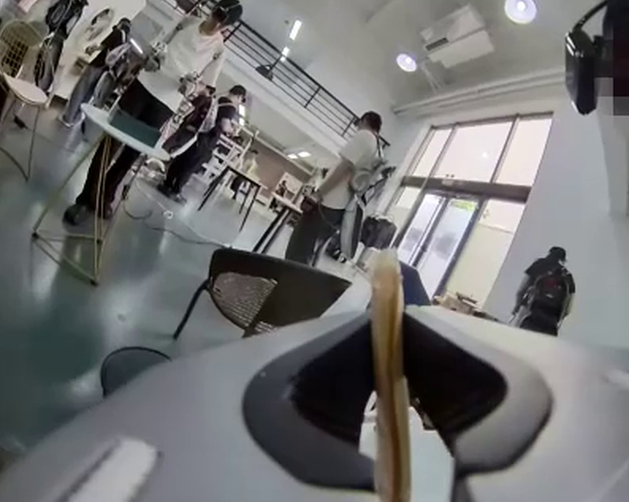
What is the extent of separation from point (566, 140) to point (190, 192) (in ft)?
18.83

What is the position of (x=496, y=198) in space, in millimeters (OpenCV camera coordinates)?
(2888, -743, 3027)

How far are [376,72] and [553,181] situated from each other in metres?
5.07

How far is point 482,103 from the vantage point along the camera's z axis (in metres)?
3.47

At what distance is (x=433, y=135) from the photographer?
16.322 feet

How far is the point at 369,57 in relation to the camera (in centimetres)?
468.1

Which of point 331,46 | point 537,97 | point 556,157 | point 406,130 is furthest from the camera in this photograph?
point 406,130

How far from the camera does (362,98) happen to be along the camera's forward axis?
524.6 cm

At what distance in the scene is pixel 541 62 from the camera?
213.7 cm

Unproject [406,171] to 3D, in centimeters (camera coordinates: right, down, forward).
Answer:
(220.8, -191.9, 530.5)

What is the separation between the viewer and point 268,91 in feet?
14.99

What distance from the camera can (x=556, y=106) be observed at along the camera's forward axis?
2.00 meters

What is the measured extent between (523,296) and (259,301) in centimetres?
192.4

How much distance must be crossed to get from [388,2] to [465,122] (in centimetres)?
331.3

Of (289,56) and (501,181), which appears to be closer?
(501,181)

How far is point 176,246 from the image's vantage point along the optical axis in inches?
75.95

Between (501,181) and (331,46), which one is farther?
(331,46)

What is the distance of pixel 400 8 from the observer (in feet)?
10.62

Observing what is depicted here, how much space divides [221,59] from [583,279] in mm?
3835

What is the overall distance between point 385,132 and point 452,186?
2.82 m

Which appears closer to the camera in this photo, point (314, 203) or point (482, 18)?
point (314, 203)

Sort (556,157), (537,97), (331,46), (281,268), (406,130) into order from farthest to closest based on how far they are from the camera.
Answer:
(406,130) → (331,46) → (537,97) → (556,157) → (281,268)

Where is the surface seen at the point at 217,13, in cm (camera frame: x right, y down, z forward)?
(-67.3, -129.1, 98.3)
